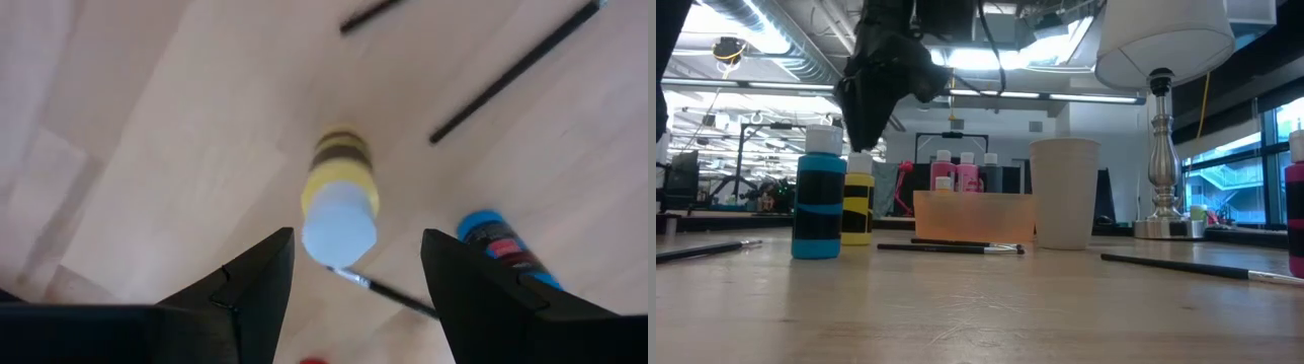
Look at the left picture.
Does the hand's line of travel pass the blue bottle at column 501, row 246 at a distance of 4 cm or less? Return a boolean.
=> false
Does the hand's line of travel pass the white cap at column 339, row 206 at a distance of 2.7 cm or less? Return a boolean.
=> true
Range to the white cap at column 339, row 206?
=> 11.2 cm
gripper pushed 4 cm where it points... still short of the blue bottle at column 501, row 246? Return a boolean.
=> true
